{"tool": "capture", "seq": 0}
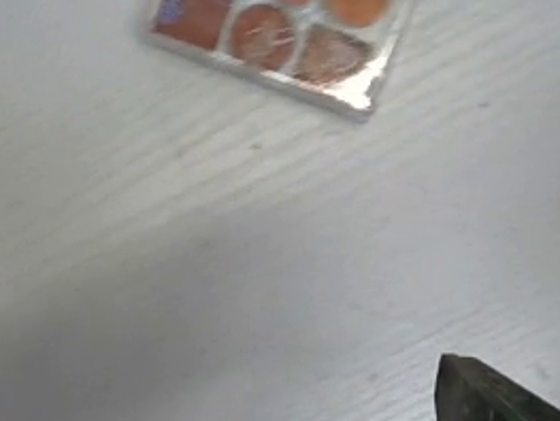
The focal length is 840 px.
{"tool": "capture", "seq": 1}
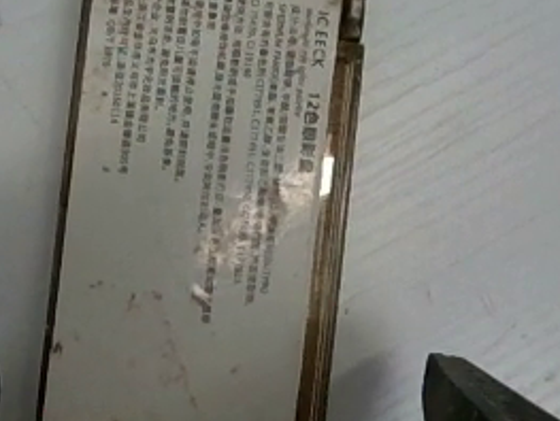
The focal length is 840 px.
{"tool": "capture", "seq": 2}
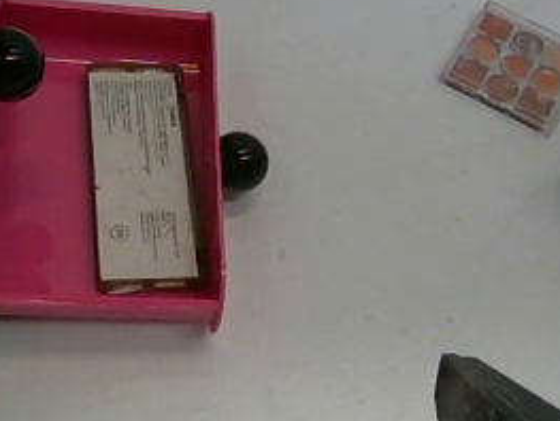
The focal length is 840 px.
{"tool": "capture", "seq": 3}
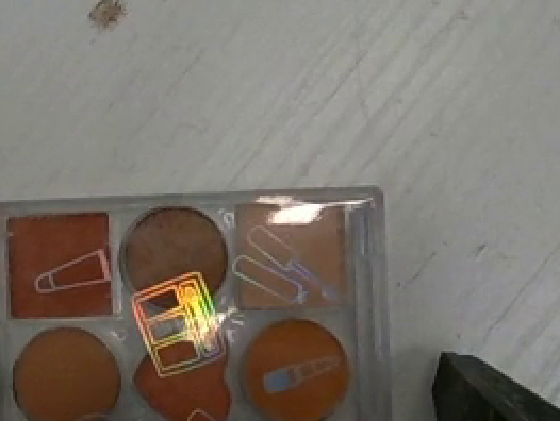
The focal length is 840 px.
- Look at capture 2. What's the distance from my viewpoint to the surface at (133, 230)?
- 394 millimetres
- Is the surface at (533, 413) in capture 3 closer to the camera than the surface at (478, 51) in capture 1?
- yes
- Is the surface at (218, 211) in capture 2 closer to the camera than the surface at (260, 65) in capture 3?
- no
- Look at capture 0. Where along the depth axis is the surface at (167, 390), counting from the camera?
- 245 millimetres
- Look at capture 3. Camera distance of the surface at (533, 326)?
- 152 millimetres
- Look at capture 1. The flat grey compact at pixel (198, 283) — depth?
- 148 millimetres
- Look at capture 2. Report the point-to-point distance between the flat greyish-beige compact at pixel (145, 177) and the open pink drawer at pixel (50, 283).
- 70 millimetres
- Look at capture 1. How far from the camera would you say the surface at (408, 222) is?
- 168 millimetres
